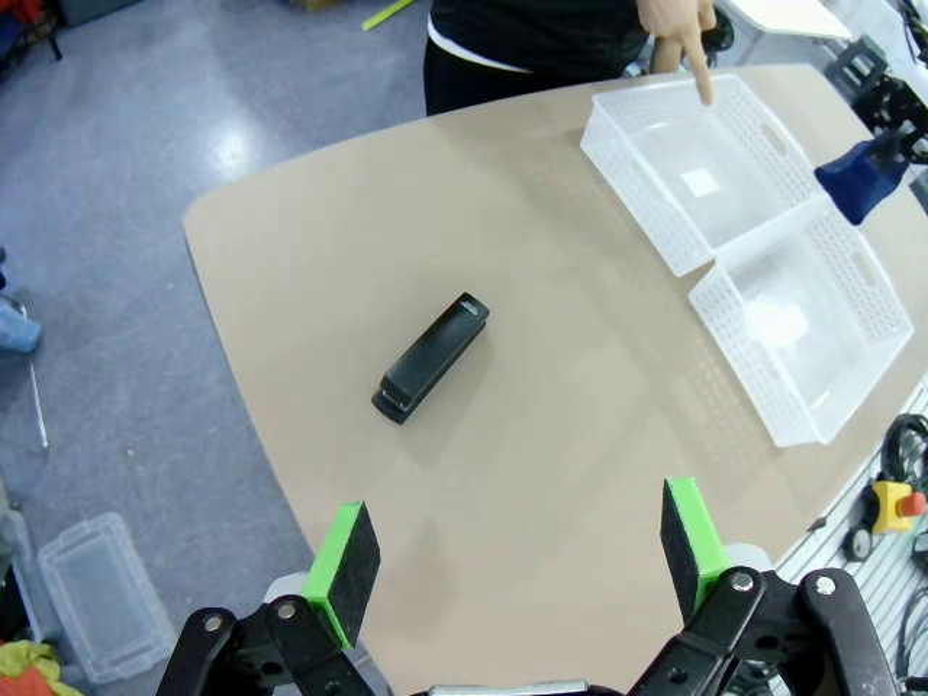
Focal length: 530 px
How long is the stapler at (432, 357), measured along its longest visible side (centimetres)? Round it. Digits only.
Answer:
12
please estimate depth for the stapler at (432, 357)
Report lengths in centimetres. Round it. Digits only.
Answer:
39
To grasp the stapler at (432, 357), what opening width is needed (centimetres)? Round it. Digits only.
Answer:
3
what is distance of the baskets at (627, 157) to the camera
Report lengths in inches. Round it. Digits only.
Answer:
20
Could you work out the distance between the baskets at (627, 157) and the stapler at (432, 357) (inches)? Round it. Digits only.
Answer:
12
